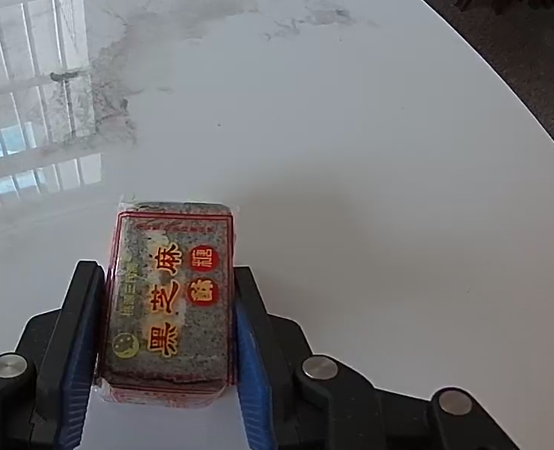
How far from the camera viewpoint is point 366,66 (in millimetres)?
212

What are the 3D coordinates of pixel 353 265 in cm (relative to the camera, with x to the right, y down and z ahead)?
(2.5, 1.3, 15.1)

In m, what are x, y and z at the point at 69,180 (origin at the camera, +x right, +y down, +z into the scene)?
(-0.068, -0.014, 0.142)

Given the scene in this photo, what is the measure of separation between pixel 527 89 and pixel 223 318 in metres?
1.697

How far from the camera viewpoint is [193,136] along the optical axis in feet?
0.538

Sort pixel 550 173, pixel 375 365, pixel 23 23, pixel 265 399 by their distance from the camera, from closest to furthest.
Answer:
pixel 265 399
pixel 375 365
pixel 23 23
pixel 550 173

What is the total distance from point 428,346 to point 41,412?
0.116 meters

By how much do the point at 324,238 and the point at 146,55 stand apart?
0.355ft

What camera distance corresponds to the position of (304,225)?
0.508ft

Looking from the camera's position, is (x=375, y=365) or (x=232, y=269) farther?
(x=375, y=365)

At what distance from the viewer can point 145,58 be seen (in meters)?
0.182

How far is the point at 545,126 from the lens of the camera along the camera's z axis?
1345mm

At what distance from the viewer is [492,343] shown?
5.81 inches

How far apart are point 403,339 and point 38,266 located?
0.114 m

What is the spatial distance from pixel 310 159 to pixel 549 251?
11.4 cm

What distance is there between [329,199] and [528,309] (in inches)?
3.60

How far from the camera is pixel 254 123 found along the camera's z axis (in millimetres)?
174

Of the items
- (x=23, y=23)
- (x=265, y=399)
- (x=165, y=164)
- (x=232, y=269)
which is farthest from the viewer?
(x=23, y=23)

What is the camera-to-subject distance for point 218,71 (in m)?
0.187

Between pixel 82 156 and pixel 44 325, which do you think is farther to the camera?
pixel 82 156

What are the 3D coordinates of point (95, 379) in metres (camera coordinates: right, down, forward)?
(-0.040, 0.037, 0.098)

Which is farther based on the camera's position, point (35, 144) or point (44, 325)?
point (35, 144)

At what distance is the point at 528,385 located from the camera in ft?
0.465
